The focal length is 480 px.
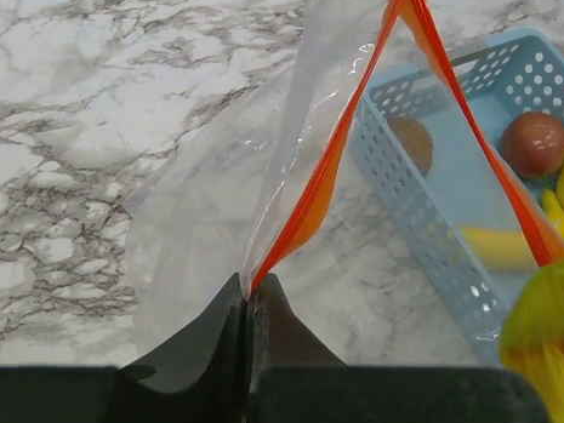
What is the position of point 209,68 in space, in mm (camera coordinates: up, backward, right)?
(147, -490, -75)

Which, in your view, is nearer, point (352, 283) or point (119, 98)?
point (352, 283)

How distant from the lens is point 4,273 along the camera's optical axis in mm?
370

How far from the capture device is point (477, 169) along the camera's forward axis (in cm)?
47.7

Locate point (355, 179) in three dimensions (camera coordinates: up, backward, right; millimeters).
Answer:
(30, -456, 70)

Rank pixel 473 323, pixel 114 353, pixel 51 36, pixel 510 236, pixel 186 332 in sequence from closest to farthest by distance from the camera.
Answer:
pixel 186 332
pixel 114 353
pixel 473 323
pixel 510 236
pixel 51 36

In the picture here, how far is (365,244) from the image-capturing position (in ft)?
1.401

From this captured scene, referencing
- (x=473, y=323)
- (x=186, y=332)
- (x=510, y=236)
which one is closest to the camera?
(x=186, y=332)

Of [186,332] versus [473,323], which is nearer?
[186,332]

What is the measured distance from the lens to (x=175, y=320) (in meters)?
0.373

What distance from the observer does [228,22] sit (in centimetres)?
52.3

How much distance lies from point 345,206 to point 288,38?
210 mm

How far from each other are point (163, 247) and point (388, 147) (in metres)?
0.204

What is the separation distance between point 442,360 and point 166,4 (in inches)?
17.90

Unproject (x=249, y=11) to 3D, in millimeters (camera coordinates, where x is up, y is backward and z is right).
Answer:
(223, -535, -37)

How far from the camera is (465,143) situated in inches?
19.25

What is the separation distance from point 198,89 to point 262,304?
400mm

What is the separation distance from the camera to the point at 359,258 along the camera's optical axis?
42.0 cm

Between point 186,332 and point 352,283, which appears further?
point 352,283

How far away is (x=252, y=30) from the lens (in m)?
0.522

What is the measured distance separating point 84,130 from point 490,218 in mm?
390

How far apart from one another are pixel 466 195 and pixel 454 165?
3.4 cm

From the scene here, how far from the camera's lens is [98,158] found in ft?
1.401
